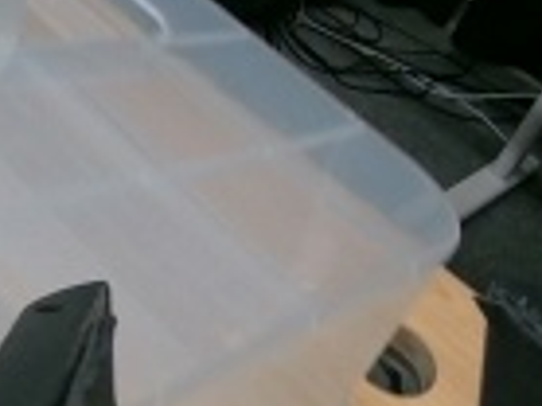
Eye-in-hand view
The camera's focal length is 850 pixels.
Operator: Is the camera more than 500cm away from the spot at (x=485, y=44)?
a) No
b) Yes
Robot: a) No
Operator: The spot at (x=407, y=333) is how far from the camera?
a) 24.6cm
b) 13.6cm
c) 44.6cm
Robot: c) 44.6cm
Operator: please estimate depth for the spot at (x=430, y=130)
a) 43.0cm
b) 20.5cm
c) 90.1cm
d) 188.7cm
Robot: d) 188.7cm
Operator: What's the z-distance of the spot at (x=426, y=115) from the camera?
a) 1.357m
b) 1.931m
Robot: b) 1.931m
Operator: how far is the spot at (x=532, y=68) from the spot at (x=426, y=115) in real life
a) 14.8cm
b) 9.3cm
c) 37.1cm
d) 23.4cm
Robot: c) 37.1cm
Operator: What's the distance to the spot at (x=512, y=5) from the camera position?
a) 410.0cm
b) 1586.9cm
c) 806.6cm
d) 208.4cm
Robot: d) 208.4cm
